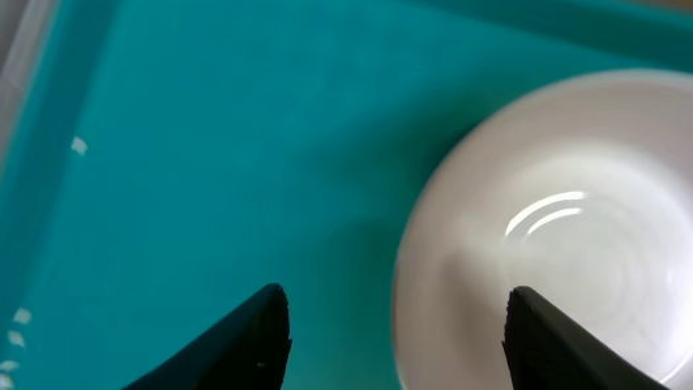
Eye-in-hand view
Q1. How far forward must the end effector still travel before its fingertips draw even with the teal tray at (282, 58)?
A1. About 9.7 cm.

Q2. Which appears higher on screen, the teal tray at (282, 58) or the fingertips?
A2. The teal tray at (282, 58).

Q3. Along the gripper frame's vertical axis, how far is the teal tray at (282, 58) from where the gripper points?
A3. 3.6 cm up.

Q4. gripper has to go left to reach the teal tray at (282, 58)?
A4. Yes.

